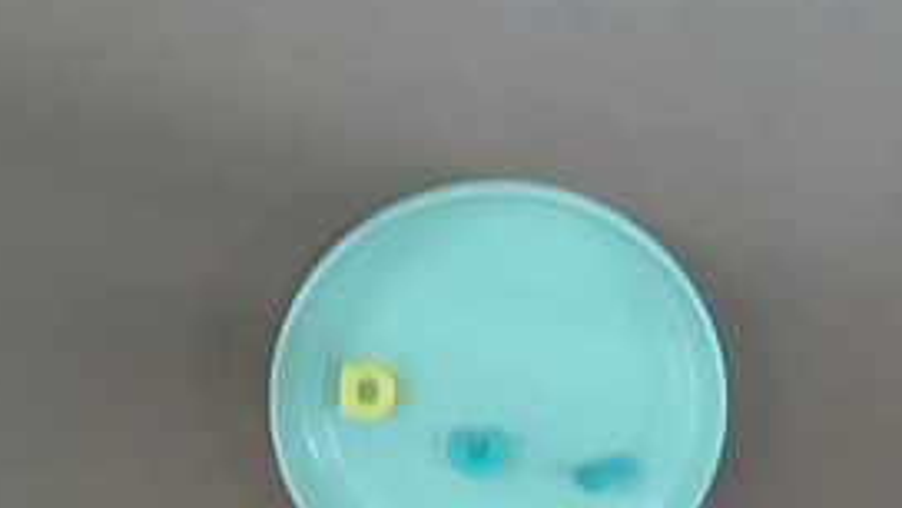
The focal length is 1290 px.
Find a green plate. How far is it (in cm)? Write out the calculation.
Position in the image: (499, 366)
Endpoints: (273, 401), (724, 401)
Size in the image = 724 - 273 = 451 px
Real size: about 19.5 cm
Distance from the camera = focal length * real size / size in the image = 1290 * 19.5 / 451 = 55.8 cm
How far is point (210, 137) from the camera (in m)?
0.55
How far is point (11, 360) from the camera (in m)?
0.57
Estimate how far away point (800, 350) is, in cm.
57.9
